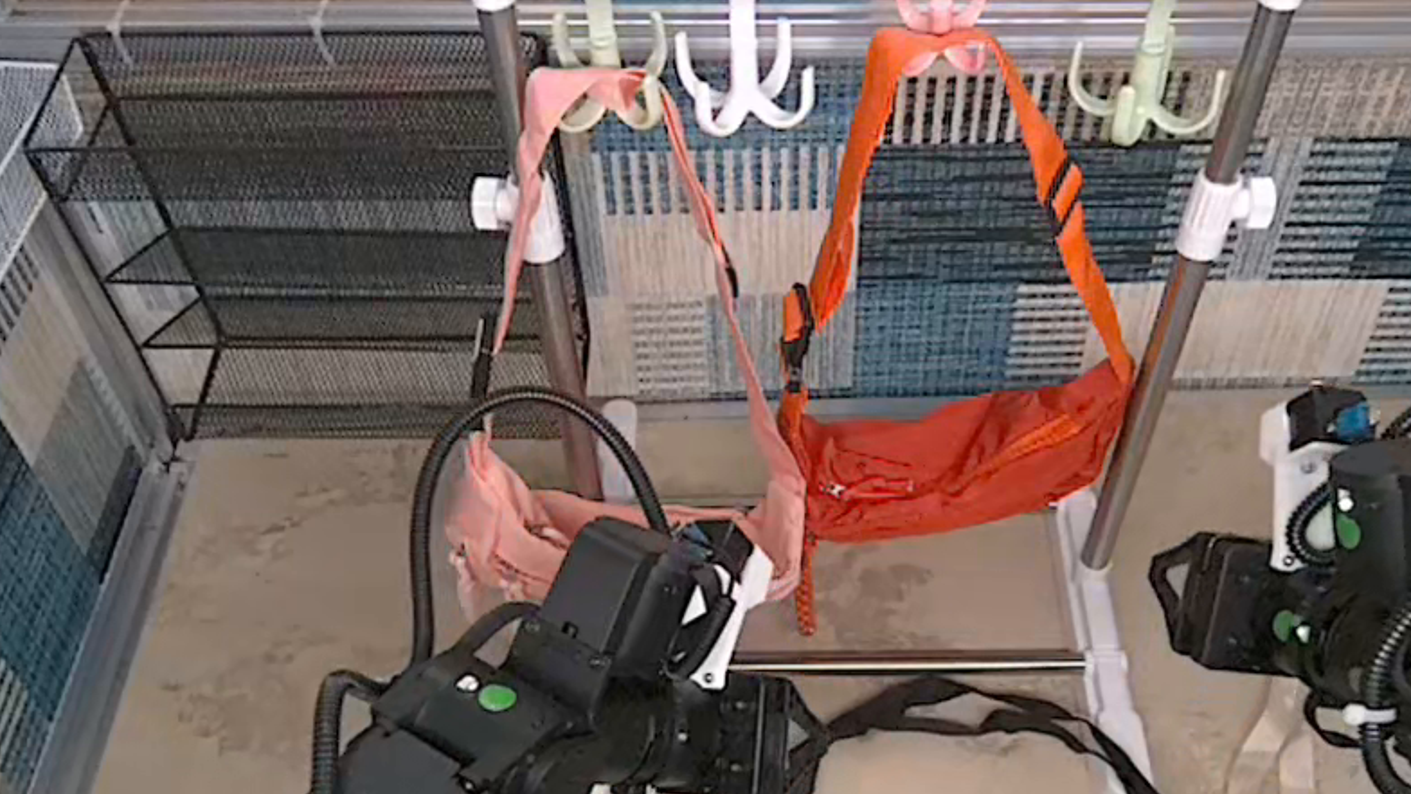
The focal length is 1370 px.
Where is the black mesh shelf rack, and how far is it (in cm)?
(321, 195), 109.2 cm
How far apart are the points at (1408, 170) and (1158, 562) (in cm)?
53.2
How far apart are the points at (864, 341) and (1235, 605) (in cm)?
60.0
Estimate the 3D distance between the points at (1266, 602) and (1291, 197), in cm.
55.9
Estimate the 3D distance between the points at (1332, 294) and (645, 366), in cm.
60.6
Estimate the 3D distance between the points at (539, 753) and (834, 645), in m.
0.53
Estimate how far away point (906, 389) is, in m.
1.26
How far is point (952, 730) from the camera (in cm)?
100.6
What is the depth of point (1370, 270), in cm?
116.5
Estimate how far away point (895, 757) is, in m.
1.00
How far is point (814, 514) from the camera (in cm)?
95.9
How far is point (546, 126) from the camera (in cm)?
70.1
